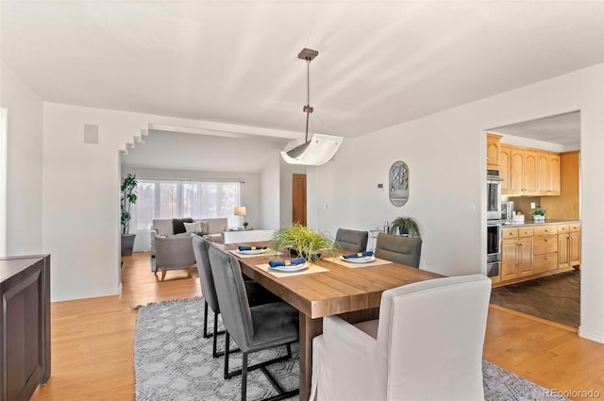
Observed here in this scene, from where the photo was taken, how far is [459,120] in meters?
4.04

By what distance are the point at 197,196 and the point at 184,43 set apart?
6.65m

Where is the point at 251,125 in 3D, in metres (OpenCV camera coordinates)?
(-0.79, -1.16, 5.01)

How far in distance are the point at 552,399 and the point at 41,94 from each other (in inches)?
207

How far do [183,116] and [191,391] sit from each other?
352 centimetres

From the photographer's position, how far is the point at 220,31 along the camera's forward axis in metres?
2.27

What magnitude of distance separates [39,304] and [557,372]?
11.4 ft

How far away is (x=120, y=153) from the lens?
4316 mm

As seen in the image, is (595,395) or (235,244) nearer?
(595,395)

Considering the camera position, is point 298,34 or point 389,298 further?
point 298,34

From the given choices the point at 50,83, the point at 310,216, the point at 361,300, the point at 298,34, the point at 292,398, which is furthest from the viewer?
the point at 310,216

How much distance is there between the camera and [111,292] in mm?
4145

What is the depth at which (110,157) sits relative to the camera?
13.7 ft

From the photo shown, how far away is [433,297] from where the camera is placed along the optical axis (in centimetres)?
120

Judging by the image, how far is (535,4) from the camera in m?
1.97

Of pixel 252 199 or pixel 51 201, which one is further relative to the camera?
pixel 252 199

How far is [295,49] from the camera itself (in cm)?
253

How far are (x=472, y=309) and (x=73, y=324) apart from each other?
3555 millimetres

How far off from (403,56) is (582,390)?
2629mm

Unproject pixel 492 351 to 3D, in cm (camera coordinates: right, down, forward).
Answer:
(151, 120, 254)

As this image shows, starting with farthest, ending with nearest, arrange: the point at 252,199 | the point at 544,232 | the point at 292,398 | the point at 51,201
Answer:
the point at 252,199
the point at 544,232
the point at 51,201
the point at 292,398

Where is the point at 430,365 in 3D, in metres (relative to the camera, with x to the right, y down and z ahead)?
(0.51, 0.66, 1.28)

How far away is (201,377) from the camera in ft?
7.06
